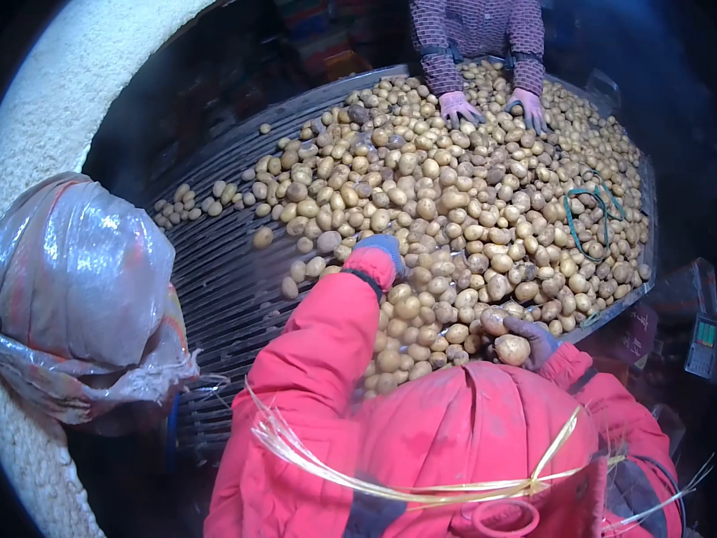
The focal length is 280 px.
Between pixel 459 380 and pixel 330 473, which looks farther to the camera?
pixel 459 380

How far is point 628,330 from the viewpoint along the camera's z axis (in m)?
0.74

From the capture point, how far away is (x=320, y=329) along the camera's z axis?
1.087ft

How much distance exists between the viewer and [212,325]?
0.67 metres

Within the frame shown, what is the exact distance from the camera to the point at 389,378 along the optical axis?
1.606 ft

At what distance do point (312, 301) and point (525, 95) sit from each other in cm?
82.1

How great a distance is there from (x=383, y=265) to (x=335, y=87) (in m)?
0.74

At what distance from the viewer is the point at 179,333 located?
0.592 ft

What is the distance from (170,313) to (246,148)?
833mm

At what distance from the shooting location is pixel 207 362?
0.64 metres

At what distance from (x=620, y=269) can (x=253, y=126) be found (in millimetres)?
1201

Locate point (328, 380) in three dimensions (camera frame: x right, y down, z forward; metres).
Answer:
(-0.037, 0.129, 0.302)

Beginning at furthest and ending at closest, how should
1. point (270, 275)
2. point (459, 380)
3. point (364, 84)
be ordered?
point (364, 84), point (270, 275), point (459, 380)

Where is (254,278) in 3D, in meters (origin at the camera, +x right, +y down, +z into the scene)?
(-0.268, 0.022, 0.673)

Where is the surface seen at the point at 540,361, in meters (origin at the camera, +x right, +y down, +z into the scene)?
(0.304, 0.154, 0.371)

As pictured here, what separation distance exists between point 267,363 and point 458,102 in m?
0.77

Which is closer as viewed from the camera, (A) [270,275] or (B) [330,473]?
(B) [330,473]

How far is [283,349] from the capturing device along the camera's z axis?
0.31 metres

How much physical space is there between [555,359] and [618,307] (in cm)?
31.7

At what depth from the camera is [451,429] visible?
18.4 cm

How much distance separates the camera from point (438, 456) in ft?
0.54

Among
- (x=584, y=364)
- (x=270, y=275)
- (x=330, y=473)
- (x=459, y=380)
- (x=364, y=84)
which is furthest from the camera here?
(x=364, y=84)
